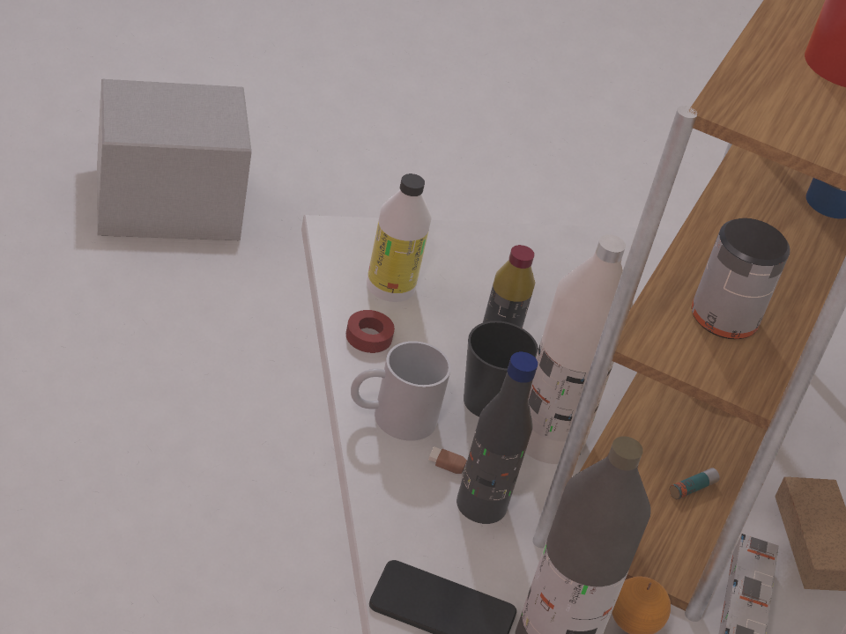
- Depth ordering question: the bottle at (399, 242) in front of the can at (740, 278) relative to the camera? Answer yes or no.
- No
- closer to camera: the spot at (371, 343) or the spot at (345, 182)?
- The spot at (371, 343)
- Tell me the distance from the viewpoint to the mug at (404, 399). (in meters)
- 1.89 meters
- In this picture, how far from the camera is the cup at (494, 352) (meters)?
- 2.00 meters
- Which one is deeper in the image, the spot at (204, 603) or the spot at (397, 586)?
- The spot at (204, 603)
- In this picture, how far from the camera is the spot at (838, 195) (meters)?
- 1.87 meters
